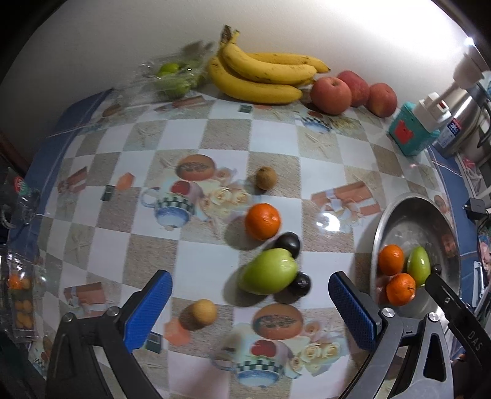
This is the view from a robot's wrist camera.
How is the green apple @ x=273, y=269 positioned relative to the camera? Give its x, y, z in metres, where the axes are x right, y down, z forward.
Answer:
(0.021, 0.044, 0.151)
